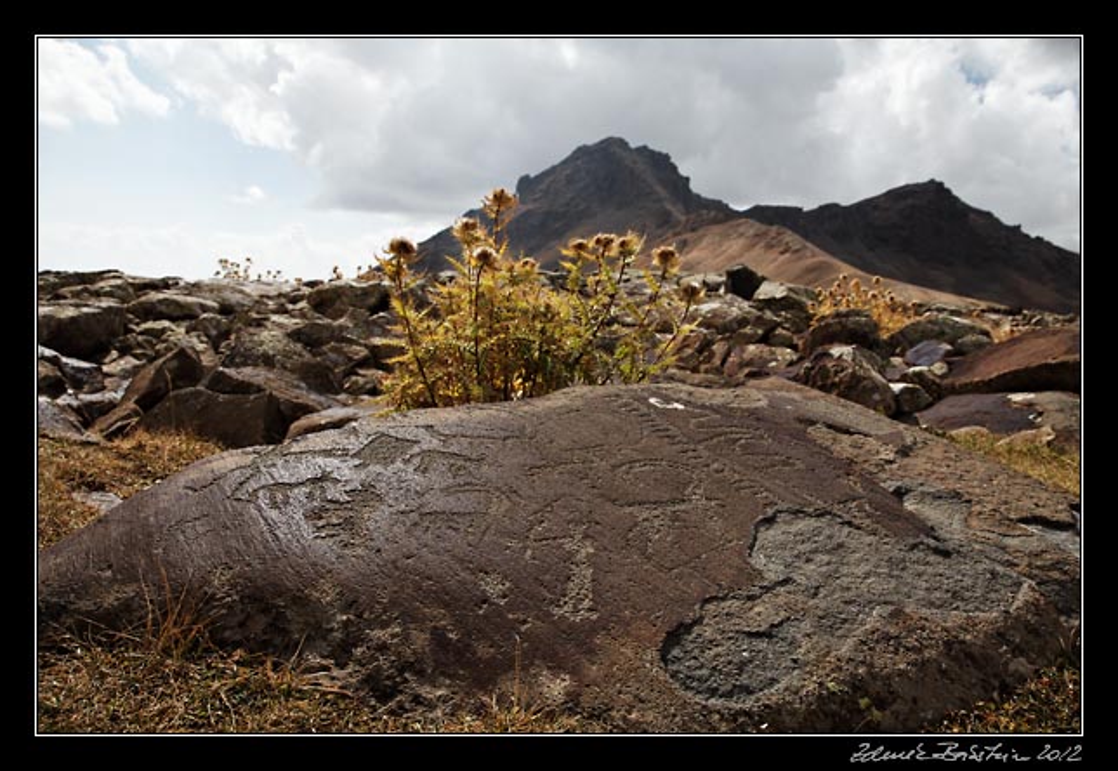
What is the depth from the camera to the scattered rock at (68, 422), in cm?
453.1
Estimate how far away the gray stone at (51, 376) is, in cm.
561.1
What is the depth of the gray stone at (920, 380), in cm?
714.8
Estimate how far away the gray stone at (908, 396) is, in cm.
674.6
